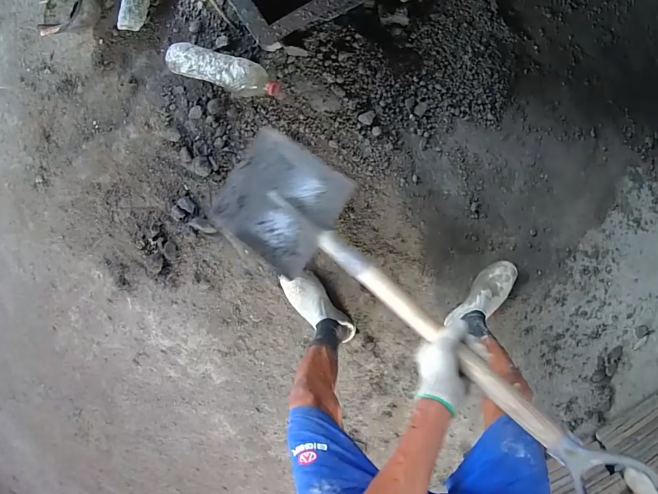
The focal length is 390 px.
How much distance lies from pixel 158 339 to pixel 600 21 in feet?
5.325

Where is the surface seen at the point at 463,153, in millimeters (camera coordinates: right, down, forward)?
(342, -245, 939)

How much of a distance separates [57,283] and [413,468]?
1181 millimetres

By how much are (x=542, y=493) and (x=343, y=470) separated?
31.1 centimetres

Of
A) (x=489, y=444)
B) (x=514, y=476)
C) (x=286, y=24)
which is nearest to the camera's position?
(x=514, y=476)

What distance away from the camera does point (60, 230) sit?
3.277ft

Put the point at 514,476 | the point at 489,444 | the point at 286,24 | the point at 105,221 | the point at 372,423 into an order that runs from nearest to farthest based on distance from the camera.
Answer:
the point at 514,476
the point at 489,444
the point at 286,24
the point at 105,221
the point at 372,423

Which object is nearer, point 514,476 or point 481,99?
point 514,476

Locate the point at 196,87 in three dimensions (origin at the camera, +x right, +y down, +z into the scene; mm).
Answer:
(-350, -400, 890)

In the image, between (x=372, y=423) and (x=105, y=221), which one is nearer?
(x=105, y=221)

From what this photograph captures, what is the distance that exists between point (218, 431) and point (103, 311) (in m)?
0.539

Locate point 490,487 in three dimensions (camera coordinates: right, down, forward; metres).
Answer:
(0.223, 0.358, 0.454)

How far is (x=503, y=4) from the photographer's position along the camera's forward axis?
31.69 inches

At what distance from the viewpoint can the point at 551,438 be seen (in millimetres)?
401

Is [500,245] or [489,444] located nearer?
[489,444]

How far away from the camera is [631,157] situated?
0.903 metres

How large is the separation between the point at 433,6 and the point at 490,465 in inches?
40.95

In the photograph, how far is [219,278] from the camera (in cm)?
104.3

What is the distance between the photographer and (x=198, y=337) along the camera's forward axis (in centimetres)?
108.5

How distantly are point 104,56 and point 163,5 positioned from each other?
0.723ft

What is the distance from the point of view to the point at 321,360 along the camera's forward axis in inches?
29.63

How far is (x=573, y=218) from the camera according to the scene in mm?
958

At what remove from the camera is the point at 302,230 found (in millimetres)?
776
